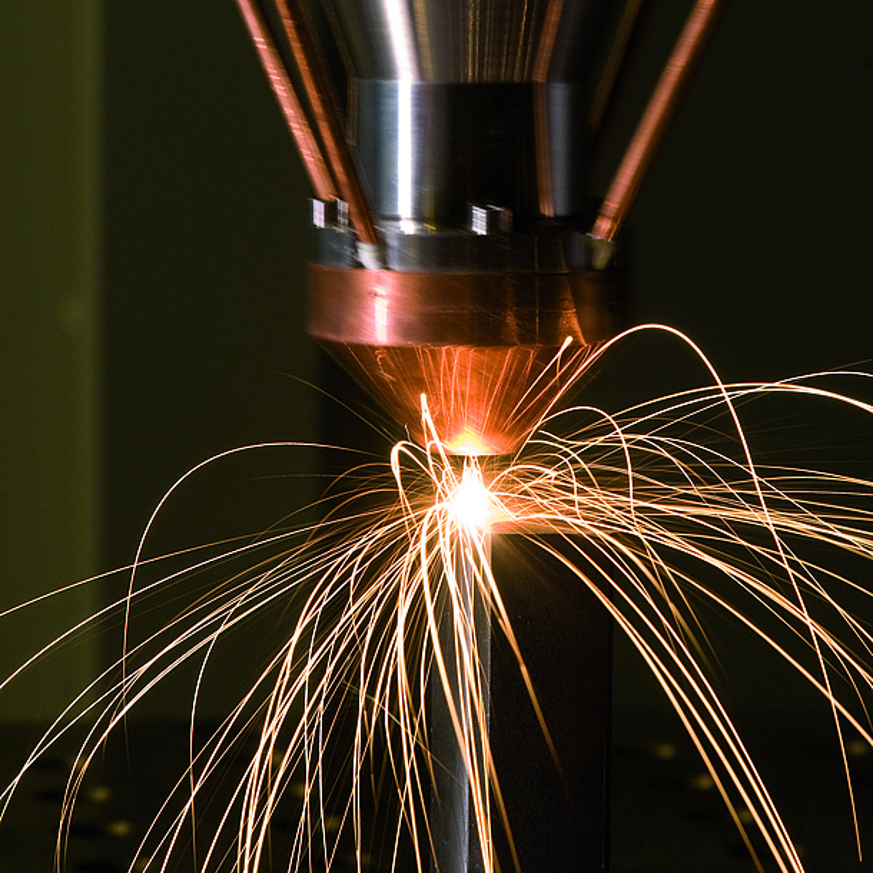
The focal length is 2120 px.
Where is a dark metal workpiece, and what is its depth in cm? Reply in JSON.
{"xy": [515, 729], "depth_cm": 46.5}
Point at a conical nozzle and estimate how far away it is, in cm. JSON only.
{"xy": [464, 345], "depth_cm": 39.0}
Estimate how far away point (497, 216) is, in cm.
38.8
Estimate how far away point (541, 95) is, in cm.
39.4
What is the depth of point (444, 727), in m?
0.476
